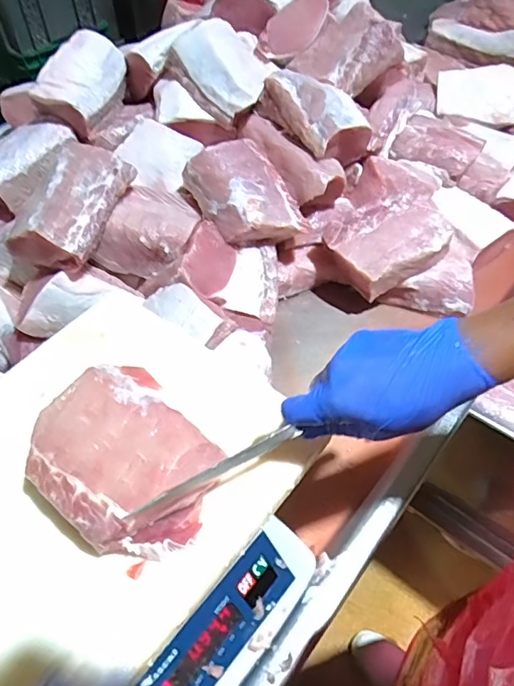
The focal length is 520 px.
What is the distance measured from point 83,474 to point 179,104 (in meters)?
0.609

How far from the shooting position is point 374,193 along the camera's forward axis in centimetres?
80.9

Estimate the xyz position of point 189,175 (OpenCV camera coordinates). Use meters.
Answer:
(-0.098, -0.241, 0.747)

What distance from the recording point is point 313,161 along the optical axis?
746mm

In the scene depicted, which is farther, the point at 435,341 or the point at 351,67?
the point at 351,67

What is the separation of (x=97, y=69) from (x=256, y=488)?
699 mm

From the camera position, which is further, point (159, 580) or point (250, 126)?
point (250, 126)

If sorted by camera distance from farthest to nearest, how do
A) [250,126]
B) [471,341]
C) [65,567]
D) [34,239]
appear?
[250,126] → [34,239] → [65,567] → [471,341]

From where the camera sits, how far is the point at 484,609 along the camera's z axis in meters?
0.377

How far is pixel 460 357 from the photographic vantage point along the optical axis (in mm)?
368

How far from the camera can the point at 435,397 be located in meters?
0.369

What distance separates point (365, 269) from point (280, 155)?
21.3 cm

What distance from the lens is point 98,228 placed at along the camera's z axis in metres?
0.667

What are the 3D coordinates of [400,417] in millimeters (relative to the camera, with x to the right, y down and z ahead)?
(104, 54, 377)

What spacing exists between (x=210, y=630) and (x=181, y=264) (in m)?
0.435

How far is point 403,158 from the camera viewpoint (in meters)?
0.871

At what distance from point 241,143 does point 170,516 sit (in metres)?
0.551

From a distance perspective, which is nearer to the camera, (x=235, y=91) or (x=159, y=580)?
(x=159, y=580)

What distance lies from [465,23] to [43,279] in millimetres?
1221

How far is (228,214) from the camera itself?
721 millimetres

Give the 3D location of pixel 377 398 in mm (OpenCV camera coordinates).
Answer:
(88, 41, 378)

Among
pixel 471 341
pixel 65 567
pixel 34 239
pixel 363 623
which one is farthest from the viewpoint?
pixel 363 623

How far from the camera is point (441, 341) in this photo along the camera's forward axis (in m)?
0.379
